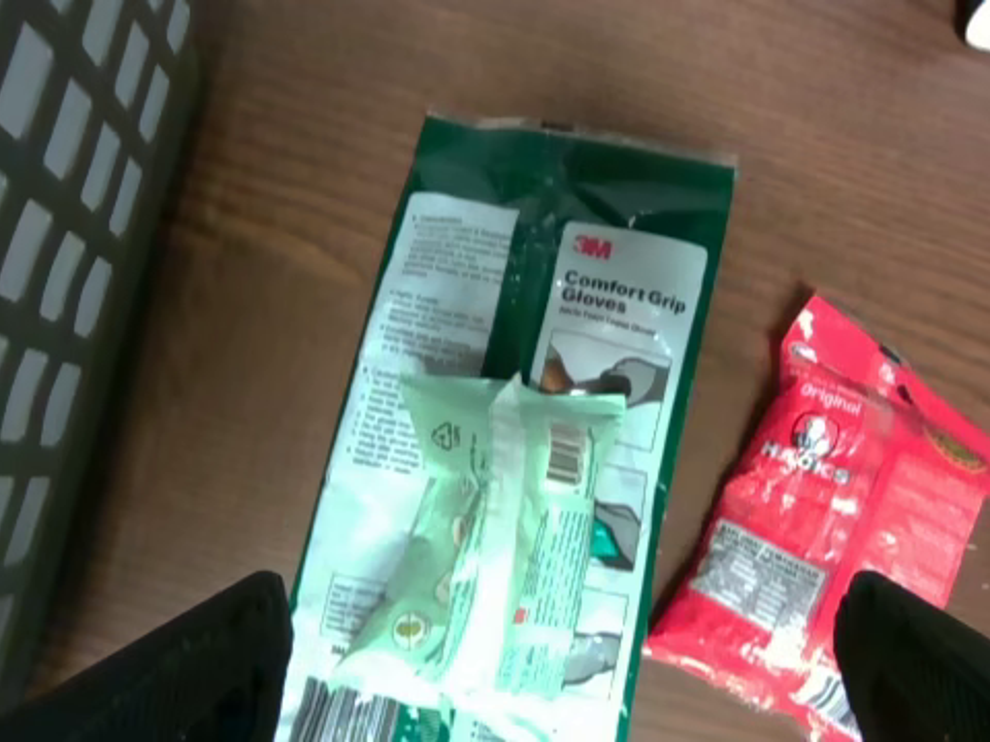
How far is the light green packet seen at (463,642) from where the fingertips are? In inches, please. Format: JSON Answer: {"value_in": 5}
